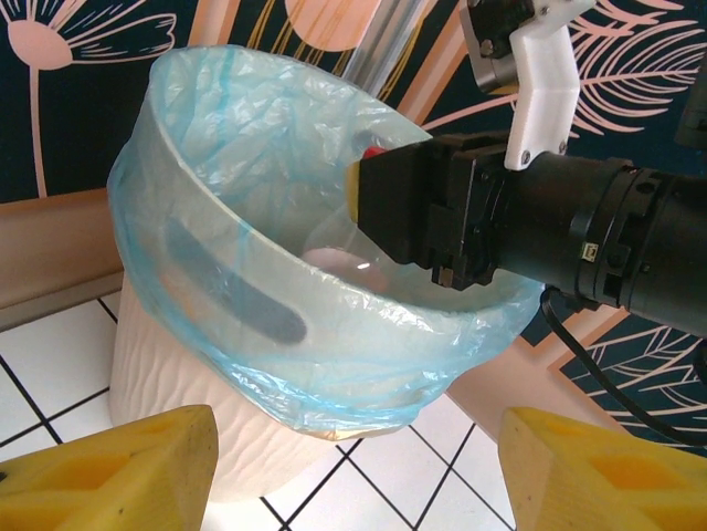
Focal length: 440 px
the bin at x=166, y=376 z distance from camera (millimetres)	263
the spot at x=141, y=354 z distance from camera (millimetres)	273
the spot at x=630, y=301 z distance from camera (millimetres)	165
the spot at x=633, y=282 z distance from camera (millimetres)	159
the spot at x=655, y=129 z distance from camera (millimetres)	455
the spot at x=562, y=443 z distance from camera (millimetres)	73
